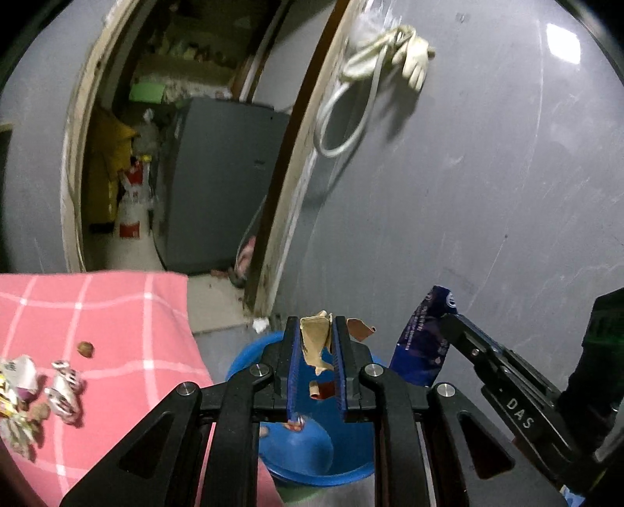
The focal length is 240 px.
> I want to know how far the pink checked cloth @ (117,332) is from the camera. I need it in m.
0.180 m
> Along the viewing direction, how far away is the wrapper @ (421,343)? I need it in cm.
16.9 cm
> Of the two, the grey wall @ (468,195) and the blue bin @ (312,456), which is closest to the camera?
the blue bin
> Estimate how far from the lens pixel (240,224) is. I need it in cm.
113.0 cm
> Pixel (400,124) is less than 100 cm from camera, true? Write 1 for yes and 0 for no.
1
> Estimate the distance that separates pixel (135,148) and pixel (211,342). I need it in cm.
128.1 cm
